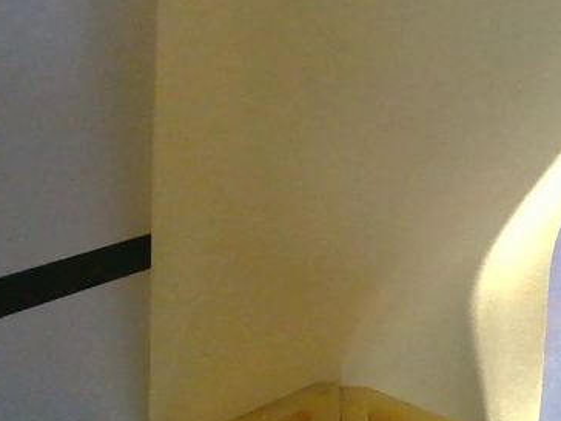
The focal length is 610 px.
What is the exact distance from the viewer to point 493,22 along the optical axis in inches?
3.48

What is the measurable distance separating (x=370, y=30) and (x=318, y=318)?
4.0 cm

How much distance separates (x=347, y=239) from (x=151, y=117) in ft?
0.11

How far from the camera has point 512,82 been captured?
97 mm

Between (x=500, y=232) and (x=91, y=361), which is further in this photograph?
(x=500, y=232)

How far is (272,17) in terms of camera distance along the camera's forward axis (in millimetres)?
66

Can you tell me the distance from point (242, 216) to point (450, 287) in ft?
0.16

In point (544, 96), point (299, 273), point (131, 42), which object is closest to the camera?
point (131, 42)

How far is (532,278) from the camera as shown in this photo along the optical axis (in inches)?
4.96

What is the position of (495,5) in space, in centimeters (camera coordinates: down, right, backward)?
(-3.0, 3.2, -8.7)

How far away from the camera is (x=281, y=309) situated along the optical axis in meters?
0.08

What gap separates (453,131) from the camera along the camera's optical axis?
0.09m

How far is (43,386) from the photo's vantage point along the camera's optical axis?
2.54 inches

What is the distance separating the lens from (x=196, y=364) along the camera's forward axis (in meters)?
0.07

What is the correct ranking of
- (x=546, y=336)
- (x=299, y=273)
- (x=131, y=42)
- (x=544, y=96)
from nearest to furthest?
(x=131, y=42) → (x=299, y=273) → (x=544, y=96) → (x=546, y=336)

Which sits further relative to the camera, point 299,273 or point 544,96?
point 544,96

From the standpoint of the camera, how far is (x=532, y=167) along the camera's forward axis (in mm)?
110

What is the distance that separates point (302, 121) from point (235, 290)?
0.02m

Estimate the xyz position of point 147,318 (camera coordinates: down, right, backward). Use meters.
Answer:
(0.012, -0.015, -0.070)

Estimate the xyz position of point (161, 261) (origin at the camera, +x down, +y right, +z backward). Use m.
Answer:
(0.006, -0.013, -0.069)

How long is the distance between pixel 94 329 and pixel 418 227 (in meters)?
0.05

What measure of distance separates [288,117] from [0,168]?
31 millimetres

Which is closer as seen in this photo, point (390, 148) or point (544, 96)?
point (390, 148)
